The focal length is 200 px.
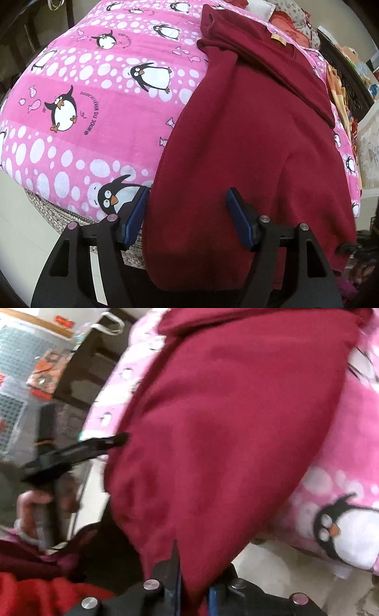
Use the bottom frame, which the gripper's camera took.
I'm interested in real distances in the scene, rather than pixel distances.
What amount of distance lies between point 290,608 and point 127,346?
8.550 feet

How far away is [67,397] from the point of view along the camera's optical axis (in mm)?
1938

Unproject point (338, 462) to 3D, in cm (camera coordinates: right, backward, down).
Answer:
(10.2, -11.0, -0.4)

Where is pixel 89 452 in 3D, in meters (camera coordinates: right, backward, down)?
(-0.139, -0.257, -0.018)

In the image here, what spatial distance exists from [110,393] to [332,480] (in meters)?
0.542

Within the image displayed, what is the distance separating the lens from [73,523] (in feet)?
6.894

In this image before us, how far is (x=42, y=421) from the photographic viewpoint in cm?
24.0

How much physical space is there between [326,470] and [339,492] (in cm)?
1.8

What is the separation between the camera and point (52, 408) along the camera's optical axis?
0.819 feet

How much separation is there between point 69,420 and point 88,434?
1.810 metres

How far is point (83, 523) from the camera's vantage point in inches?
75.25

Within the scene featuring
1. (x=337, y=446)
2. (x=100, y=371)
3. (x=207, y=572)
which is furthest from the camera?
(x=100, y=371)

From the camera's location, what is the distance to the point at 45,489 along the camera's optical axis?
253mm

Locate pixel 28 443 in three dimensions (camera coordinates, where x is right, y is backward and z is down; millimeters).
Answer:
(-1879, -1793, -308)

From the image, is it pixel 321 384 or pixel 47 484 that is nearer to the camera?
pixel 321 384

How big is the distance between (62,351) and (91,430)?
2.119 meters

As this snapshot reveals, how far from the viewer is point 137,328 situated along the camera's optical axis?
1.987 feet

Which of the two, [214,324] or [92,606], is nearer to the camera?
[92,606]

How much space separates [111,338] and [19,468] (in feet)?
6.146

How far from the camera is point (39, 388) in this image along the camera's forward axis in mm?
1607

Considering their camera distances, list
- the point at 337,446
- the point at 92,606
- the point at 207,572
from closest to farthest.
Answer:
the point at 92,606, the point at 207,572, the point at 337,446

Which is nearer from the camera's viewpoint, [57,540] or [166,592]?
[166,592]

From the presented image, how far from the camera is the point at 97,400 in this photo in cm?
54.0
